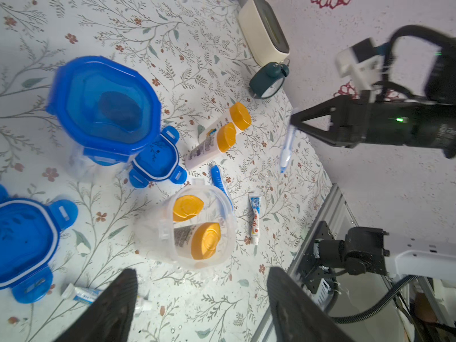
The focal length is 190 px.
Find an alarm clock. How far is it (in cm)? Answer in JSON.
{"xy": [267, 81], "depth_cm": 51.4}
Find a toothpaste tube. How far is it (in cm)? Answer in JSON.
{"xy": [254, 196], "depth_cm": 41.9}
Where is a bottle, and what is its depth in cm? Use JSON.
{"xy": [219, 141], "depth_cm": 27.8}
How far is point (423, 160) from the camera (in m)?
0.534
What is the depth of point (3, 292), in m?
0.194
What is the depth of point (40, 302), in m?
0.207
